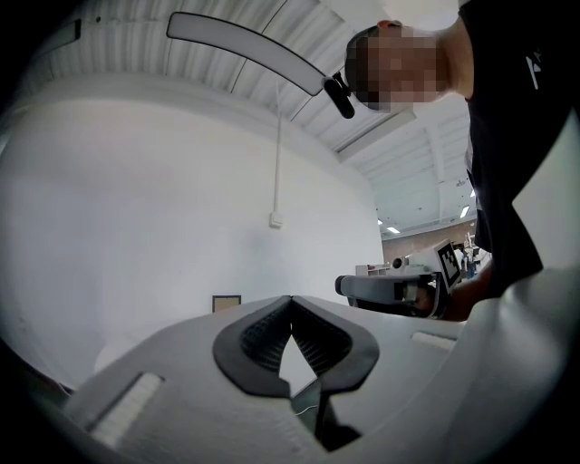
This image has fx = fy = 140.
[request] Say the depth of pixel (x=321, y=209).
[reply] 112.9 cm from the camera.
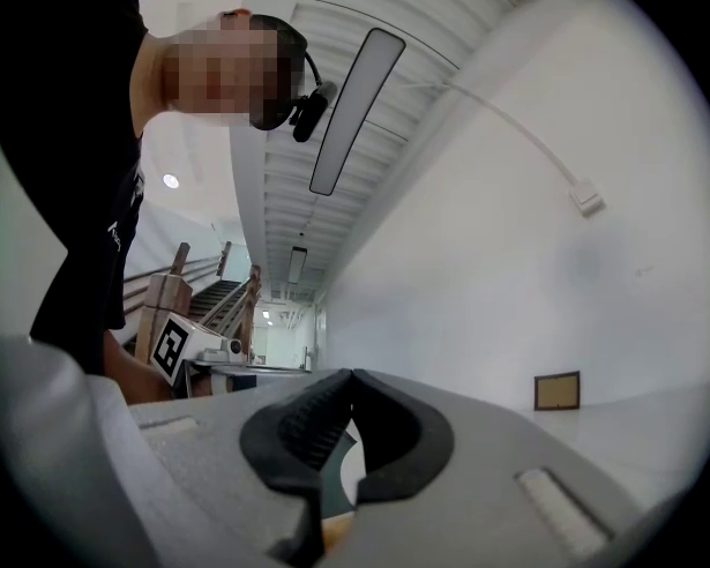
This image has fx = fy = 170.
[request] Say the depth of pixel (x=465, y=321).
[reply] 60.2 cm from the camera.
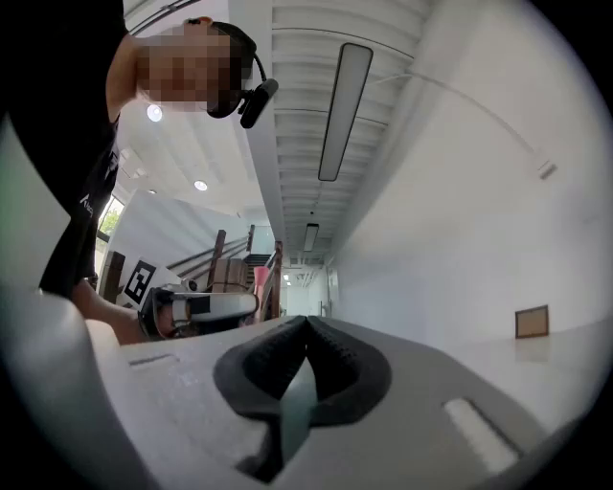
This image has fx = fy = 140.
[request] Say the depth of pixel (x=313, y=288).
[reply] 385.6 cm from the camera.
